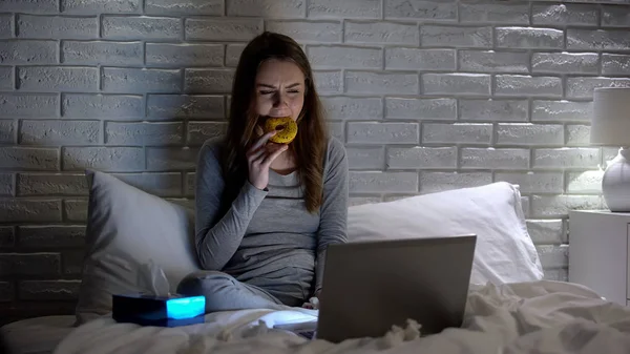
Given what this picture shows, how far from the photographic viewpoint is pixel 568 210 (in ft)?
10.6

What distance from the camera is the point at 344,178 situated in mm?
2633

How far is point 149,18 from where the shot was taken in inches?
114

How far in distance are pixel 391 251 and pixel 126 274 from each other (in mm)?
1172

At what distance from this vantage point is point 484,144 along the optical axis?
316cm

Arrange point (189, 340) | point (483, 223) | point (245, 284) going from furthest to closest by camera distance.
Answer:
point (483, 223) > point (245, 284) > point (189, 340)

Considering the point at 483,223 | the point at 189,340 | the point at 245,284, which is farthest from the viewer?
the point at 483,223

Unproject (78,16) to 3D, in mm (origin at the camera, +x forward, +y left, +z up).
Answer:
(2873, 822, 558)

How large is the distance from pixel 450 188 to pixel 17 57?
1630 mm

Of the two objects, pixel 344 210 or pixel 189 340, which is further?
pixel 344 210

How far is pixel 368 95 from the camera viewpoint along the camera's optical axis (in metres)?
3.06

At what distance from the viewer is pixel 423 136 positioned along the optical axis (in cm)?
311

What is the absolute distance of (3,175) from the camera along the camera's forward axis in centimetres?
284

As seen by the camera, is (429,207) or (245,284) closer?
(245,284)

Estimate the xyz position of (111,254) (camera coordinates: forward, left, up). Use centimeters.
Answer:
(246, 60, -23)

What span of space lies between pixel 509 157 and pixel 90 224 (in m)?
1.58

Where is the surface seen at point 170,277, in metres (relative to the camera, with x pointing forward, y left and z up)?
(2.41, 0.42, -0.29)

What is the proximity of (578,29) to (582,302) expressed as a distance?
5.56ft

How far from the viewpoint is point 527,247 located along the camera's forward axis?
2.86m

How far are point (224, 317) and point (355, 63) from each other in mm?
1399

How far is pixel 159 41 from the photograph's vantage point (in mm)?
2920

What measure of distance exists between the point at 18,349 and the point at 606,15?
96.1 inches
